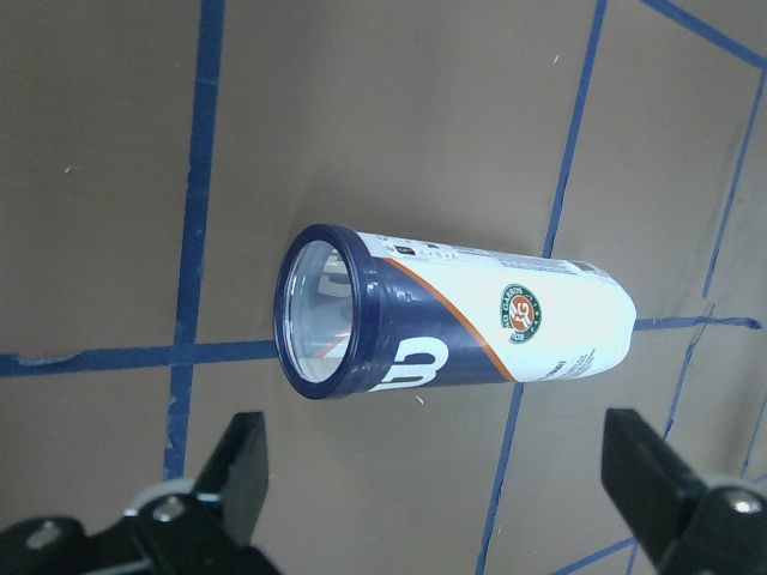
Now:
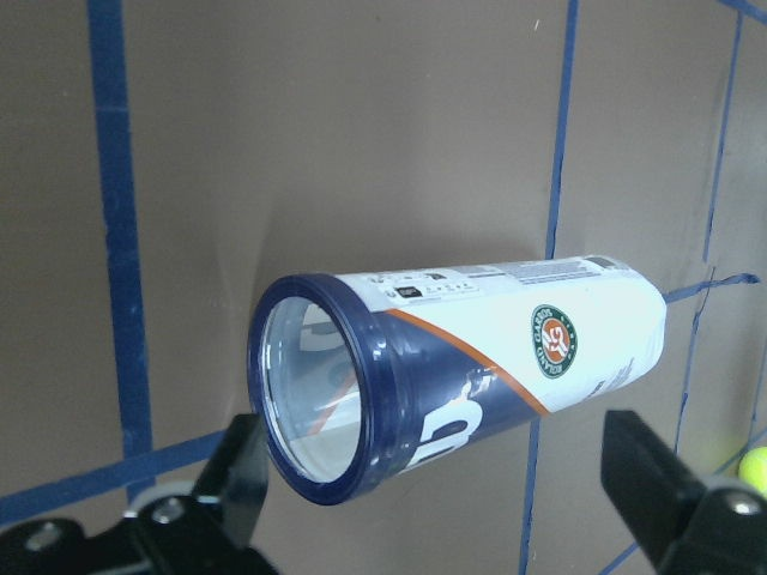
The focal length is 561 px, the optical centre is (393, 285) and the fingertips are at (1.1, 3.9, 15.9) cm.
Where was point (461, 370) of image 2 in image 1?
[435, 315]
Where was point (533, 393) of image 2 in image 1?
[495, 351]
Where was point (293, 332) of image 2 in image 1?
[315, 271]
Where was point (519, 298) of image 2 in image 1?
[496, 274]
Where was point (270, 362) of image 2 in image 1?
[293, 289]
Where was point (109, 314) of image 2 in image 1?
[181, 232]
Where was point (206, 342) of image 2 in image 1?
[248, 267]
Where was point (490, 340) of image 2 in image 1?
[464, 299]
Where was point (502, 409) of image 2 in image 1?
[465, 354]
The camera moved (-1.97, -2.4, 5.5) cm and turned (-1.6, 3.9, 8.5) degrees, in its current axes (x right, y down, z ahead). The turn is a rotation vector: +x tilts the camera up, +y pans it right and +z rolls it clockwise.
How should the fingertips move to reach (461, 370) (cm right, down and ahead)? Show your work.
Match in image 1: (435, 315)
Lens distortion: small
Without the rotation = (435, 315) rotated by (1.6, -3.9, -8.5) degrees = (400, 296)
Shift in y = 296 - 370 = -74 px
Pixels from centre = 296 - 285 = 11 px
Depth = (focal length * move down - pixels from centre * move ahead) / shift = (561 * (-2.4) - 11 * 5.5) / (-74) = (-1346.4 - 60.5) / (-74) = -1406.9 / (-74) = 19.0 cm
Right of the camera = (x - centre x) * depth / focal length = (461 - 393) * 19.0 / 561 = 2.3 cm
Down from the camera = (y - centre y) * depth / focal length = (370 - 285) * 19.0 / 561 = 2.9 cm
Offset = (right, down, depth) - fingertips = (2.3, 2.9, 19.0) - (1.1, 3.9, 15.9) = (1.2, -1.0, 3.1) cm
Would the fingertips close on that exact spot? no
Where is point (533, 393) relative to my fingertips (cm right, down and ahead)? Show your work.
Match in image 1: (495, 351)
Lens distortion: small
Without the rotation = (495, 351) rotated by (1.6, -3.9, -8.5) degrees = (463, 322)
Shift in y = 322 - 393 = -71 px
Pixels from centre = 322 - 285 = 37 px
Depth = (focal length * move down - pixels from centre * move ahead) / shift = (561 * (-2.4) - 37 * 5.5) / (-71) = (-1346.4 - 203.5) / (-71) = -1549.9 / (-71) = 21.8 cm
Right of the camera = (x - centre x) * depth / focal length = (533 - 393) * 21.8 / 561 = 5.4 cm
Down from the camera = (y - centre y) * depth / focal length = (393 - 285) * 21.8 / 561 = 4.2 cm
Offset = (right, down, depth) - fingertips = (5.4, 4.2, 21.8) - (1.1, 3.9, 15.9) = (4.3, 0.3, 5.9) cm
Would the fingertips close on that exact spot? no
